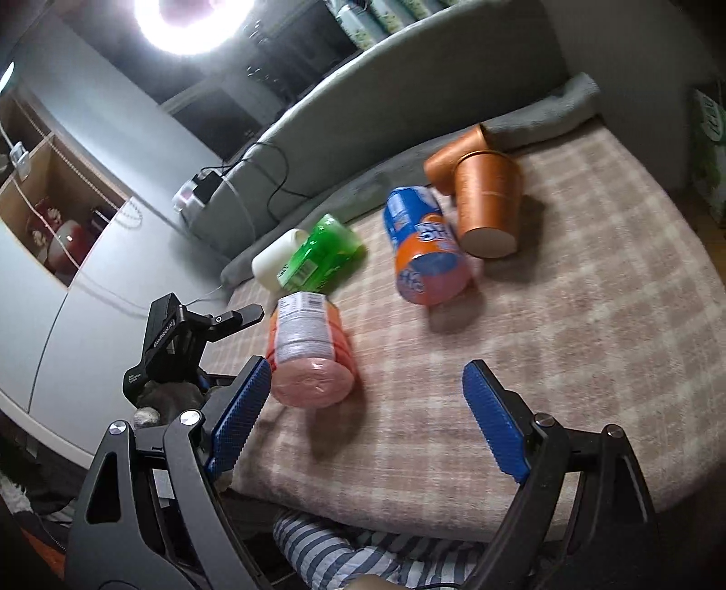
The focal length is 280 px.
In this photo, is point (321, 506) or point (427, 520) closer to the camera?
point (427, 520)

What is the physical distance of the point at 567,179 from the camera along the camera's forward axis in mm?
218

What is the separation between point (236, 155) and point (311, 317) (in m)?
0.93

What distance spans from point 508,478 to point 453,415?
0.07 meters

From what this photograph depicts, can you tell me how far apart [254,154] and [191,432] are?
0.48 m

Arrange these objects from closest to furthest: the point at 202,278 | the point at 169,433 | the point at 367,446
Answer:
the point at 169,433 < the point at 367,446 < the point at 202,278

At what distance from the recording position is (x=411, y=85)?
0.30 m

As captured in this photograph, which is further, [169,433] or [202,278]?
[202,278]

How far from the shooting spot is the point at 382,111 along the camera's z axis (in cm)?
34.0

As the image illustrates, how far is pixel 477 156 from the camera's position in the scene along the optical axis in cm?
22.4

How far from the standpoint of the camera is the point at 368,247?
1.260 feet

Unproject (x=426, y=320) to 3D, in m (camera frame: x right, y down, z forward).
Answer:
(0.058, 0.031, 0.256)

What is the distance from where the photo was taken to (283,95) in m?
1.00

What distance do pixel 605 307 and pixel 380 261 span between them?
0.26m

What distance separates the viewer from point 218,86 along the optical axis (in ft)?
2.82

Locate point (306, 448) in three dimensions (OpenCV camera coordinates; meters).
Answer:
(-0.061, 0.169, 0.254)

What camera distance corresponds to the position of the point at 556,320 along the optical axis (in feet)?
0.56

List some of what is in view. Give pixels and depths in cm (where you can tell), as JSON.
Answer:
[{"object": "plain white cup", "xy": [277, 266]}, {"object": "green cup", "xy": [323, 258], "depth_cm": 36.7}, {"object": "checked beige blanket", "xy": [590, 318], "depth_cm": 15.0}]
